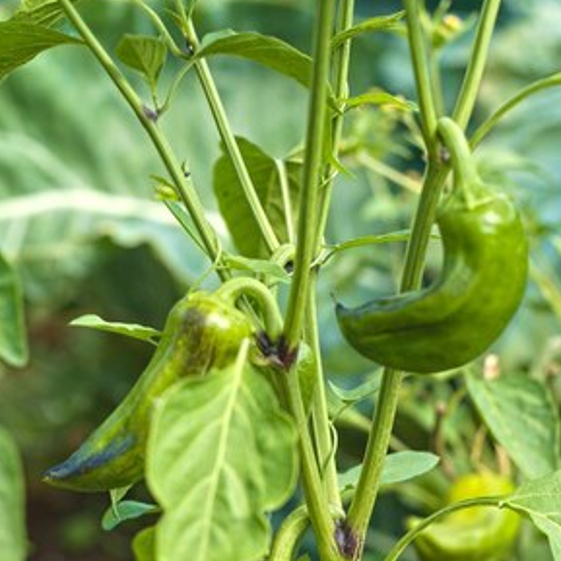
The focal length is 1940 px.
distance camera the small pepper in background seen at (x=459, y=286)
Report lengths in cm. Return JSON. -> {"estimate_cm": 60.8}
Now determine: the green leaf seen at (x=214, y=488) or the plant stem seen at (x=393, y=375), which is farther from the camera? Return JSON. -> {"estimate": "plant stem"}
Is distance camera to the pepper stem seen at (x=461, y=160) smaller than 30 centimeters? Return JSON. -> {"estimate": false}
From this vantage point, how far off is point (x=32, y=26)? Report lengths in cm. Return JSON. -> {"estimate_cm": 66.6}
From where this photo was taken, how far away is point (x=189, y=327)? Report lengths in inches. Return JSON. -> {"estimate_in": 24.3}
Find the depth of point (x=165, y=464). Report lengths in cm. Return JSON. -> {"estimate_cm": 57.6}
